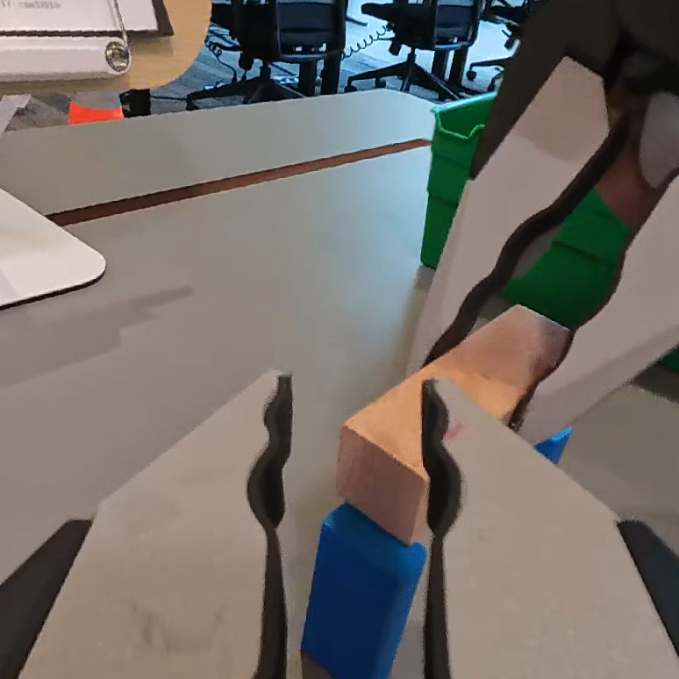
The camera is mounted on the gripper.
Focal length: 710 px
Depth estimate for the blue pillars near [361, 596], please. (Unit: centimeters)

The blue pillars near [361, 596] sits about 19.6 cm away.

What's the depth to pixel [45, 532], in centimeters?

Approximately 25.6 cm.

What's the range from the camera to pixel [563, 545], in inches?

That's 3.4 in.

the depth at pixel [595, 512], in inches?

Somewhere near 3.6 in.

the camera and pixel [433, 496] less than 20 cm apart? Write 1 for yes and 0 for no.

1

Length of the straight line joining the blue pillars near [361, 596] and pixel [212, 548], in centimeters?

approx 12.1 cm

